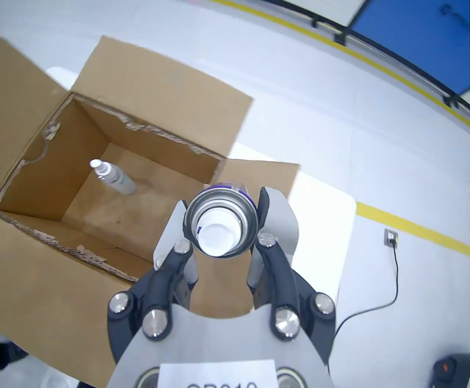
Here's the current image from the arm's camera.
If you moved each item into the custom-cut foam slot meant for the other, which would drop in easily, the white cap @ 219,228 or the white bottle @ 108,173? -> The white cap
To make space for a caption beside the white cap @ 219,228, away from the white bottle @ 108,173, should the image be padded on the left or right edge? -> Right
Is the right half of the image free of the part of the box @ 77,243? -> Yes
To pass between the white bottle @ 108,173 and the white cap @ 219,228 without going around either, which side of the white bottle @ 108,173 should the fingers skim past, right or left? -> Right
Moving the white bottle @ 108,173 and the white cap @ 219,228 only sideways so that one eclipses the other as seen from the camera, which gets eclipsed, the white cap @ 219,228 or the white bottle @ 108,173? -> The white bottle
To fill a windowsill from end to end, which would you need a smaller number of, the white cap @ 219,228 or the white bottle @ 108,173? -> The white bottle
